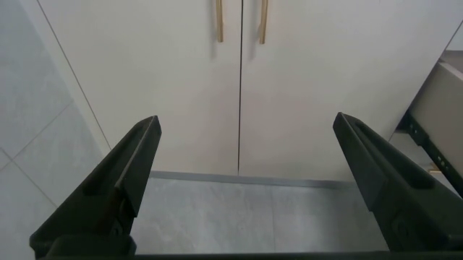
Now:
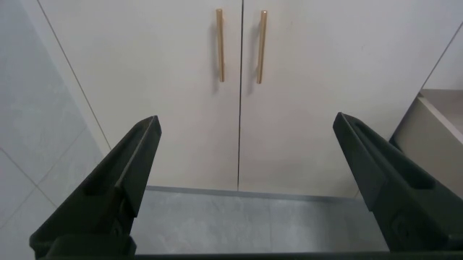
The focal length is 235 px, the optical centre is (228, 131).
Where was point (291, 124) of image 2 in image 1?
[297, 96]
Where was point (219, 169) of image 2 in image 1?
[218, 150]
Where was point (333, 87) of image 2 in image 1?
[344, 49]
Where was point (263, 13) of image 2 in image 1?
out of view
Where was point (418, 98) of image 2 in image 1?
[439, 64]
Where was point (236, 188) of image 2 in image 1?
[237, 173]
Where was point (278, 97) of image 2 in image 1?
[283, 63]
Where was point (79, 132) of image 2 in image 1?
[66, 106]
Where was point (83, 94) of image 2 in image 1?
[68, 61]
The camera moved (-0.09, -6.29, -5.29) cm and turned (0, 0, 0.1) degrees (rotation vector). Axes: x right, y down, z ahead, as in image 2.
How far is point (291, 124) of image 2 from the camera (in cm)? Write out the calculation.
In image 1: (297, 96)
Lens distortion: small
With the camera's turn undone = (297, 96) rotated by (0, 0, -0.1) degrees = (297, 96)
Parallax in y = 96 - 124 = -28 px
Pixels from centre = 96 - 131 = -35 px
Depth = (focal length * move down - pixels from centre * move ahead) / parallax = (235 * (-6.29) - (-35) * (-5.29)) / (-28) = (-1478.15 - 185.15) / (-28) = -1663.3 / (-28) = 59.4 cm
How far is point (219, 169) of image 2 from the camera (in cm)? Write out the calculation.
In image 1: (218, 150)
Lens distortion: small
With the camera's turn undone = (218, 150) rotated by (0, 0, -0.1) degrees = (218, 150)
Parallax in y = 150 - 169 = -19 px
Pixels from centre = 150 - 131 = 19 px
Depth = (focal length * move down - pixels from centre * move ahead) / parallax = (235 * (-6.29) - 19 * (-5.29)) / (-19) = (-1478.15 - (-100.51)) / (-19) = -1377.64 / (-19) = 72.5 cm
